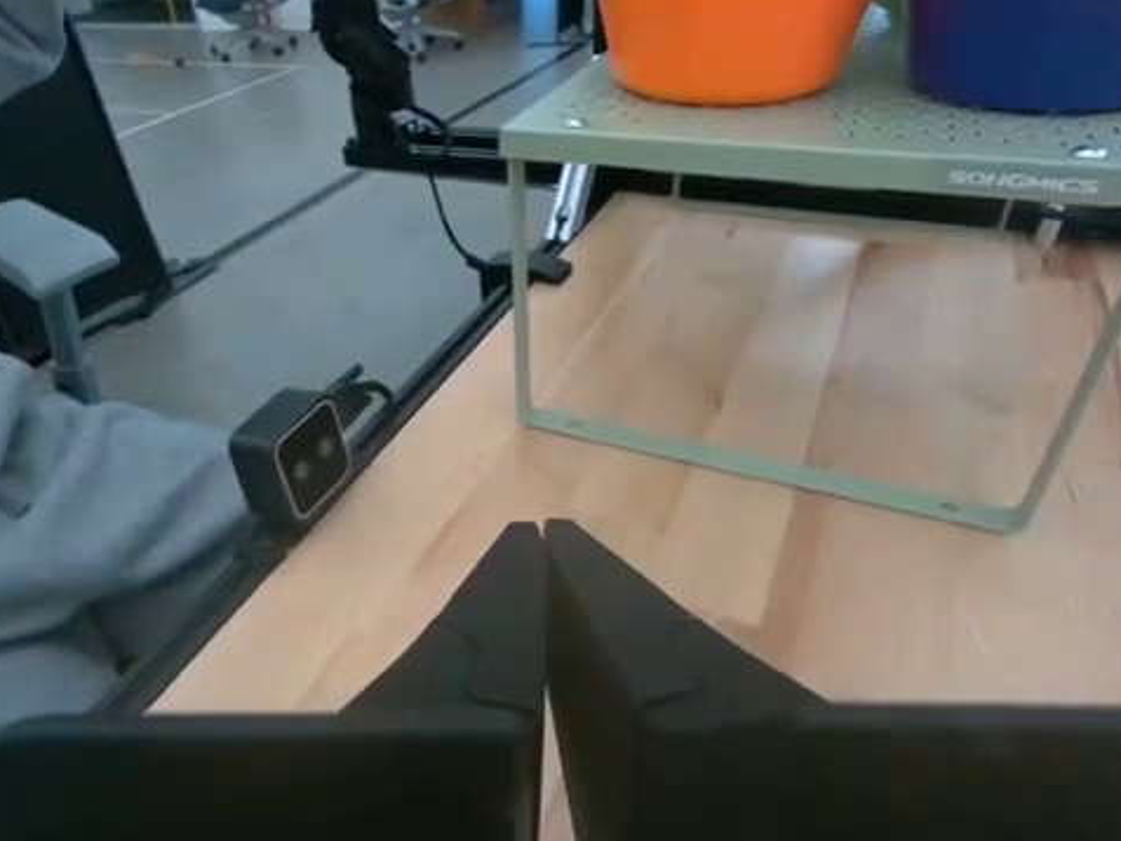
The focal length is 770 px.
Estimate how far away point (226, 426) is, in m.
1.92
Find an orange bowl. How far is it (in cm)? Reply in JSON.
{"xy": [725, 43], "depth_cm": 30.3}
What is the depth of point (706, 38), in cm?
30.3
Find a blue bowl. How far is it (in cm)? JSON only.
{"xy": [1042, 50], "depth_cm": 26.4}
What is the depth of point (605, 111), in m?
0.33
